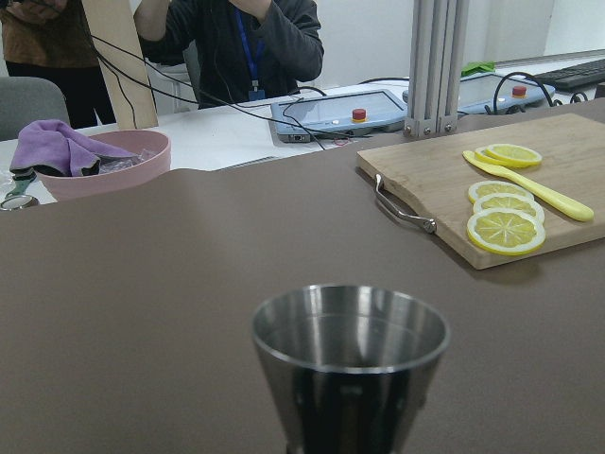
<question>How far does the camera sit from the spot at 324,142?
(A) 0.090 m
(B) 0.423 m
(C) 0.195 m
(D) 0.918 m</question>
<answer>(D)</answer>
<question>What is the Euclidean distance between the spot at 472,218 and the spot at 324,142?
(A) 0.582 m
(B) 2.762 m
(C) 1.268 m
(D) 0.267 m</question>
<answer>(A)</answer>
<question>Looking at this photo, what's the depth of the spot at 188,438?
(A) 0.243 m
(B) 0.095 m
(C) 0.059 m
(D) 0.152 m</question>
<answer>(A)</answer>
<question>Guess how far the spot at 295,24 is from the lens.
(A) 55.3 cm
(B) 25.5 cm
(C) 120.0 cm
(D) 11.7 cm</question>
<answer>(C)</answer>
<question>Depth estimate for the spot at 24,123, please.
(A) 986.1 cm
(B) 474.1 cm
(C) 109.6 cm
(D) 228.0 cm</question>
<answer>(C)</answer>
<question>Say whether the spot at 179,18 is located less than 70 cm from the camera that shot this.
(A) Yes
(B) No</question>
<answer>(B)</answer>
